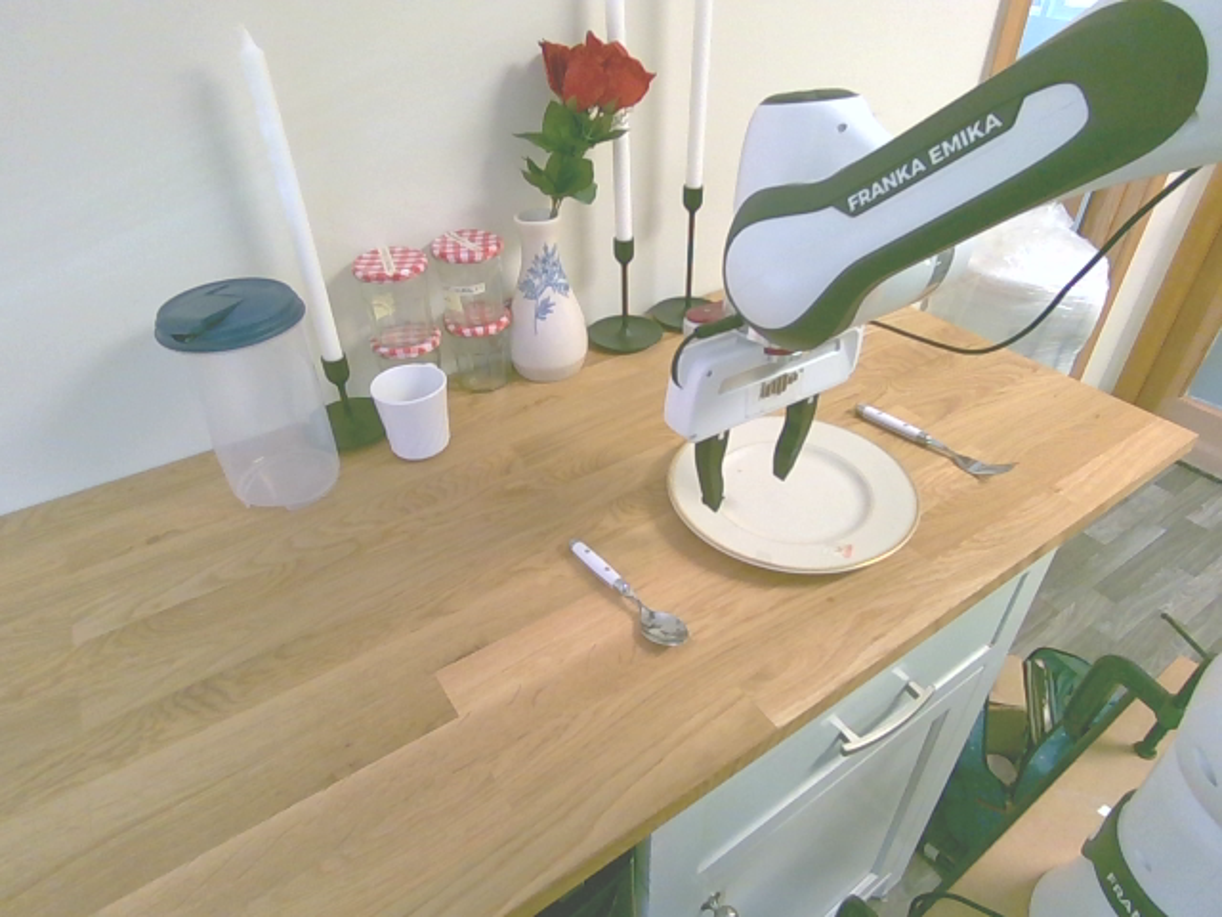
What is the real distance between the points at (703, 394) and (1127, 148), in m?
0.321
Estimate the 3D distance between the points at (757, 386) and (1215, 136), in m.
0.345
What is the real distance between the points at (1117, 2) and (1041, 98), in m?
0.041
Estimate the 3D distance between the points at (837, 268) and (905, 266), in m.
0.035
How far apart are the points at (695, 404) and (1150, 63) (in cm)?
34.7
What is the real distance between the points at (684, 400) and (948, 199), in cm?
26.2
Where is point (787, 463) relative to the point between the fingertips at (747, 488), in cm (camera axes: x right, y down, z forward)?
3.9, -2.4, 0.1
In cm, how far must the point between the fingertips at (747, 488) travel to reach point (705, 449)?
8.9
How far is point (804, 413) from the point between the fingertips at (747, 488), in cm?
8.9
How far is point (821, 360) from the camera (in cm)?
65.1
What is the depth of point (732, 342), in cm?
59.4
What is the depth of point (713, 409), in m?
0.604
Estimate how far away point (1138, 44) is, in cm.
29.5
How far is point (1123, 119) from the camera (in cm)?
30.5
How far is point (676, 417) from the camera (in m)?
0.601
